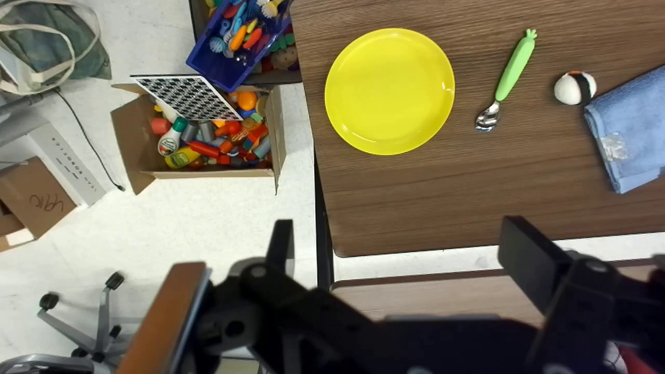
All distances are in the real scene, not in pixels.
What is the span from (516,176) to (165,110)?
109.6cm

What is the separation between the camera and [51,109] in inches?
54.79

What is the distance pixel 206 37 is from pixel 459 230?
2.401ft

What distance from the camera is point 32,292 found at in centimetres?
188.8

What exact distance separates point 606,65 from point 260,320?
0.612 meters

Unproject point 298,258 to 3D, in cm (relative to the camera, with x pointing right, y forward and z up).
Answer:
(-16.0, 170.5, -31.6)

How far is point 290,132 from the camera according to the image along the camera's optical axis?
4.595ft

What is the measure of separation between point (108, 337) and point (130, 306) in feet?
0.597

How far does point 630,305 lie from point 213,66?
105.4 centimetres

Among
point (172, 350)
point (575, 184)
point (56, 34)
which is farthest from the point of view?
point (56, 34)

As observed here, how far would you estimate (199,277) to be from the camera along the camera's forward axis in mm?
106

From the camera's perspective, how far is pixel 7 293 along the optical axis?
1.896 meters

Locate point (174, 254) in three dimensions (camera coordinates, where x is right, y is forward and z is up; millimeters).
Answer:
(-720, 1717, -299)

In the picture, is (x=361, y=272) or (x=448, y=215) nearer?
(x=448, y=215)

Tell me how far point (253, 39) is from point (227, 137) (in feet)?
1.304

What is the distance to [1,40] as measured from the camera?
1034 mm

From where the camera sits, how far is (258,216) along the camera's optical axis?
1590 millimetres

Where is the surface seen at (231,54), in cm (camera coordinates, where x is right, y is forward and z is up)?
(-28.0, 103.8, 36.5)

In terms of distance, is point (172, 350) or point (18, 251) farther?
point (18, 251)

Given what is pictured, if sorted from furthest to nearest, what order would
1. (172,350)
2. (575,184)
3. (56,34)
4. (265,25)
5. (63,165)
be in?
(63,165), (56,34), (265,25), (575,184), (172,350)

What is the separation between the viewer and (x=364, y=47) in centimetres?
53.8

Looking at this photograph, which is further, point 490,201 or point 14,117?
point 14,117

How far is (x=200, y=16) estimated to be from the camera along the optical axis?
96.4 centimetres
